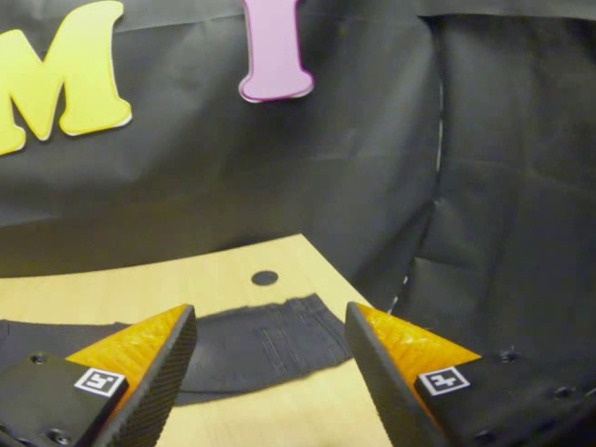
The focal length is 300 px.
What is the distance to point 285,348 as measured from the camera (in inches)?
15.06

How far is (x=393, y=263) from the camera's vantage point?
0.86 metres

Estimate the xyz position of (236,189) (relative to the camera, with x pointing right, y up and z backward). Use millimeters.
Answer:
(-127, 79, -594)

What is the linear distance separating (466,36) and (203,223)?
0.83m

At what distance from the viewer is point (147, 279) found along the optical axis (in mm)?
549

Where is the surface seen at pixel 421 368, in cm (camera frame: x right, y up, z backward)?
(4.3, -5.8, -8.5)

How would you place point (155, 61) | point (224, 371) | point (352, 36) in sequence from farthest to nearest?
1. point (352, 36)
2. point (155, 61)
3. point (224, 371)

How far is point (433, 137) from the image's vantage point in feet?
2.29

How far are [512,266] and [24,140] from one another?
1.22 meters

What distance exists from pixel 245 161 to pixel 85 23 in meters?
0.48

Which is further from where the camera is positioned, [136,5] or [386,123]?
[386,123]

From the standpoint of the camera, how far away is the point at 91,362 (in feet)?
0.24

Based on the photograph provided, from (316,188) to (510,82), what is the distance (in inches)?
22.68

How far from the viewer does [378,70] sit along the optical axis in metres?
0.58

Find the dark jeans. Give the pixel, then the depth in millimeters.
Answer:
[252, 342], 395 millimeters

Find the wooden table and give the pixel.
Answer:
(269,420)

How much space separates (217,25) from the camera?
421mm

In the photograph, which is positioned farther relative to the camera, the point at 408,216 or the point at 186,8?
the point at 408,216

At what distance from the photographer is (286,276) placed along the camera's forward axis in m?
0.55
